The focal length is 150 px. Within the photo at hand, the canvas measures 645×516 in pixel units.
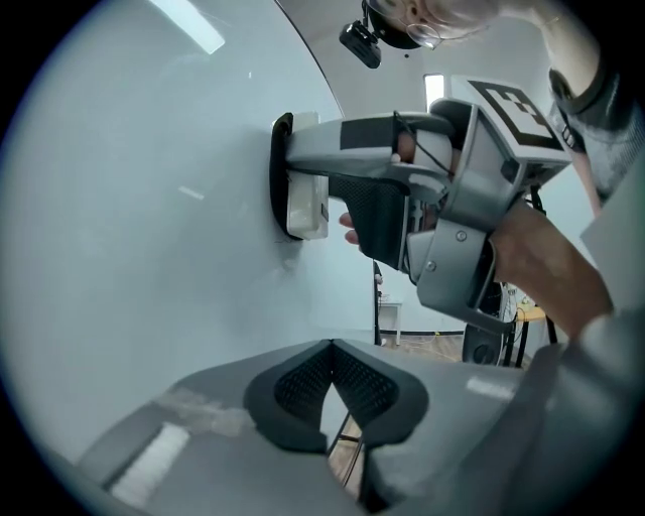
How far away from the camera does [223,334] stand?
0.07m

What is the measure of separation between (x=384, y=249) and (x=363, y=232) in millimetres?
24

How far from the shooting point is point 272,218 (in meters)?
0.11

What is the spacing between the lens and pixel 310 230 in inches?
4.08

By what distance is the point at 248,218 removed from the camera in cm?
8.9

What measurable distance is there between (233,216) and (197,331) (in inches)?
2.50

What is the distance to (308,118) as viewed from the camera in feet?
0.36

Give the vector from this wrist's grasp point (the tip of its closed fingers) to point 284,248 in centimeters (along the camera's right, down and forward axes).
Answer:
(-3.9, -6.2, 1.0)

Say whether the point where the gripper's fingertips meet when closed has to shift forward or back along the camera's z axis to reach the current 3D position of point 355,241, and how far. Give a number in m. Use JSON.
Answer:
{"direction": "forward", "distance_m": 0.037}

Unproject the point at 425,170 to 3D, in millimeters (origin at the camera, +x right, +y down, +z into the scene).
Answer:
(62, -54, 74)

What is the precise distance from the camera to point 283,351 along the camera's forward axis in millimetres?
66

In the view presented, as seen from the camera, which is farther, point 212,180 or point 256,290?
point 256,290

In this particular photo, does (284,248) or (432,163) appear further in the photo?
(284,248)

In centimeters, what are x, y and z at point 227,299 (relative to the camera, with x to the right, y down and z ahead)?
(-5.2, 2.2, 7.2)

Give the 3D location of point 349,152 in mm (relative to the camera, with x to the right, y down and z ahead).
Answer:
(16, -67, 83)

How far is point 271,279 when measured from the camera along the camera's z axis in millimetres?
104

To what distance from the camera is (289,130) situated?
0.10 meters

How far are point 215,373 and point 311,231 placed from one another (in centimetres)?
9.4

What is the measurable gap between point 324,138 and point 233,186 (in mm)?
69

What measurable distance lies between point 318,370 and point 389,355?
3.5 cm

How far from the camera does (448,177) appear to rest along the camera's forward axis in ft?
0.23

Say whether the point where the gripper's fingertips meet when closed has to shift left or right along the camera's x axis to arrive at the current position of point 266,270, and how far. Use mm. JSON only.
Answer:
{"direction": "left", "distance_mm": 47}

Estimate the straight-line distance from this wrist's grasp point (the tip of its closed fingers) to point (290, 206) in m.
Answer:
0.10

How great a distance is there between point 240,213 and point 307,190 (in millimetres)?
55

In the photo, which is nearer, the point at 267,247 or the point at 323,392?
the point at 323,392
